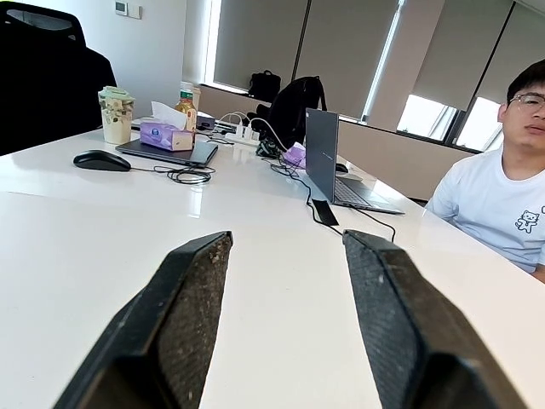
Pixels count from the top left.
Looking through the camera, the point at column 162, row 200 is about 20 in away.
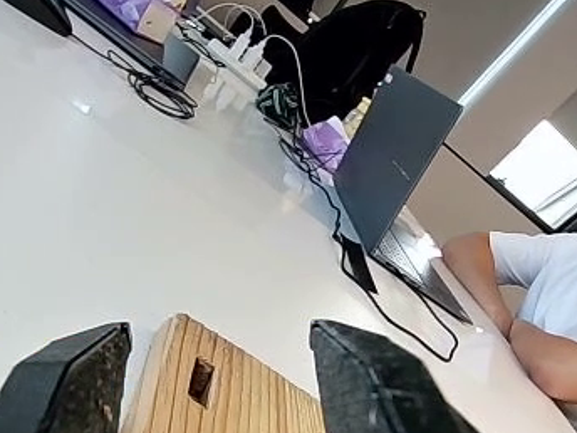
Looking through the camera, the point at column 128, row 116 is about 23 in away.
